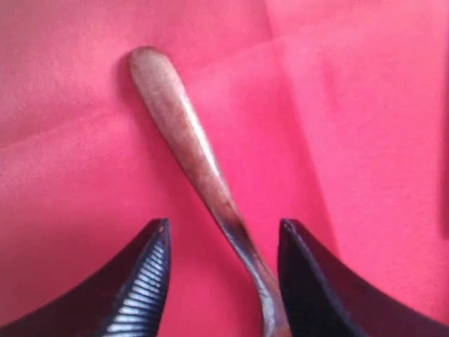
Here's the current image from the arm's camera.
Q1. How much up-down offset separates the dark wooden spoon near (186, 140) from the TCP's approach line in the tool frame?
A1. Nudge it 0.032 metres up.

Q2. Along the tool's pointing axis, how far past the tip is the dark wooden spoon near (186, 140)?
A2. 0.018 metres forward.

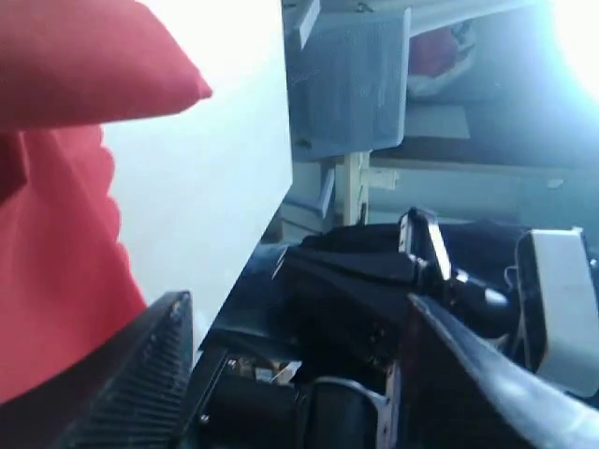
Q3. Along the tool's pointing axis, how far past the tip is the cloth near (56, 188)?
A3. 0.143 metres forward.

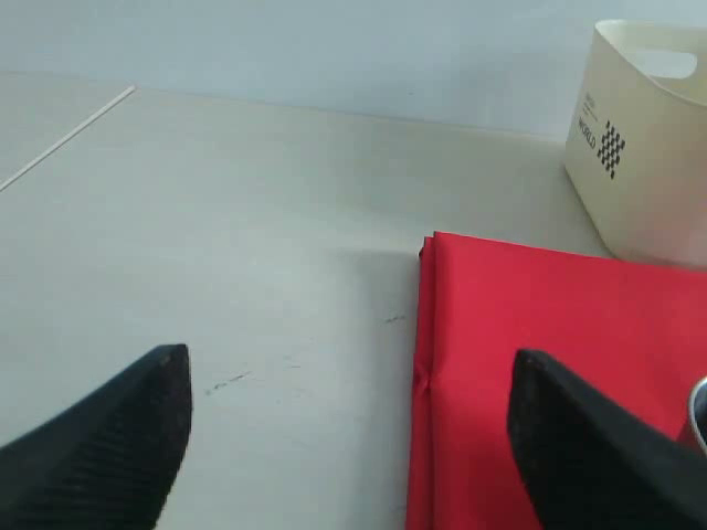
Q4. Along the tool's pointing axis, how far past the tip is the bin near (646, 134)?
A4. 0.296 metres forward.

